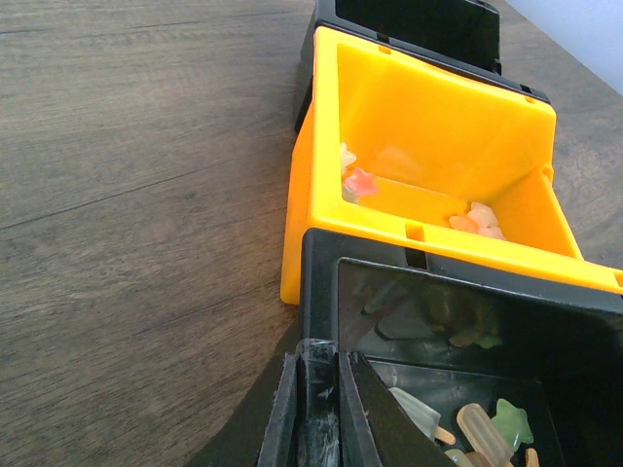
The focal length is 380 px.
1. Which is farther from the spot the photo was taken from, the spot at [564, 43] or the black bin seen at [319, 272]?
The spot at [564, 43] is more distant.
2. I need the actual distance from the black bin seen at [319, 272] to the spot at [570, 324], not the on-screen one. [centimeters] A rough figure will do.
They're about 10 cm apart.
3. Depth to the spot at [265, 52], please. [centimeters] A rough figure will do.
30 cm.
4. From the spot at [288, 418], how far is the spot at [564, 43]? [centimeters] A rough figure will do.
roughly 73 cm
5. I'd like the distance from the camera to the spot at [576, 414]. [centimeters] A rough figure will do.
18 cm, roughly.
